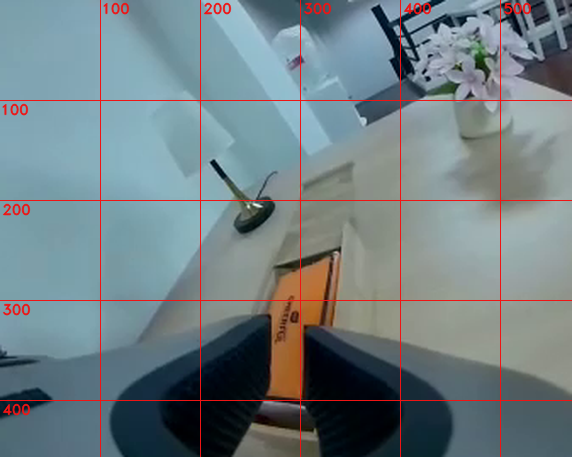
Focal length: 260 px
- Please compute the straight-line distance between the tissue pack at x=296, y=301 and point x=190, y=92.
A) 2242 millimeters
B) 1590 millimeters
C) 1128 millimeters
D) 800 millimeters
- C)
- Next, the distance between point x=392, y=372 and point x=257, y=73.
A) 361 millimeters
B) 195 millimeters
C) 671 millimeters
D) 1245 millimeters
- D)
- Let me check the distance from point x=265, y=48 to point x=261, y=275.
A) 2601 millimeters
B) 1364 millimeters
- B)
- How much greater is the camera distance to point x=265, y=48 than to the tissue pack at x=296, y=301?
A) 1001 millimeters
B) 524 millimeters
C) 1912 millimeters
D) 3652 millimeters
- A)
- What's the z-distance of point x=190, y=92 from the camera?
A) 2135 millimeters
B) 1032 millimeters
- B)
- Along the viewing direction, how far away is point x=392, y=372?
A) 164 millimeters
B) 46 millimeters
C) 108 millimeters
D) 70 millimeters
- D)
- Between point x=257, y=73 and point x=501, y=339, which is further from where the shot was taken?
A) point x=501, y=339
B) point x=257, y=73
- B)
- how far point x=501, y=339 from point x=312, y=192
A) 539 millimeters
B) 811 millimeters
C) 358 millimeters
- C)
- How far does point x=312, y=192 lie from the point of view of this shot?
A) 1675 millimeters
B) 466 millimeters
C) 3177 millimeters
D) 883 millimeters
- B)
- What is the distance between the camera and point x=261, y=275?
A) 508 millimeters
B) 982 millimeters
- A)
